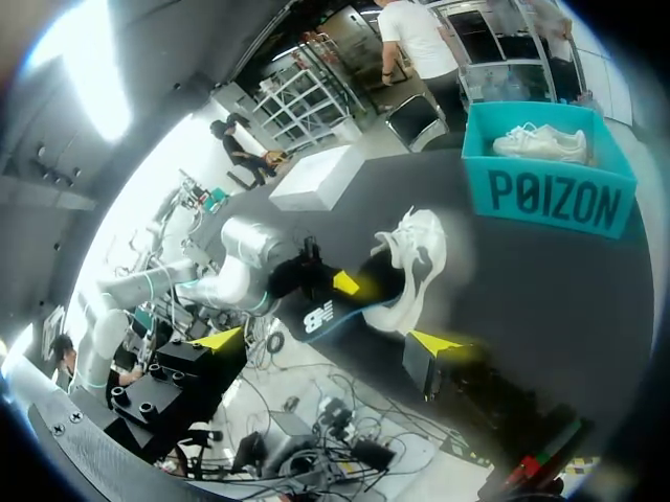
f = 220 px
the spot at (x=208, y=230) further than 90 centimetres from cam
yes
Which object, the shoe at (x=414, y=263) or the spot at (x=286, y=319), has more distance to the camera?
the spot at (x=286, y=319)
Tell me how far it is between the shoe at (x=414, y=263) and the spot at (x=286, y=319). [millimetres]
approximately 400 millimetres
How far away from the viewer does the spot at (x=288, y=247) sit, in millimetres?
approximately 409 millimetres
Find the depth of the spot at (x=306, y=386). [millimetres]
approximately 1274 millimetres
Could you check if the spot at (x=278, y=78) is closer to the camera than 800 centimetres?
yes
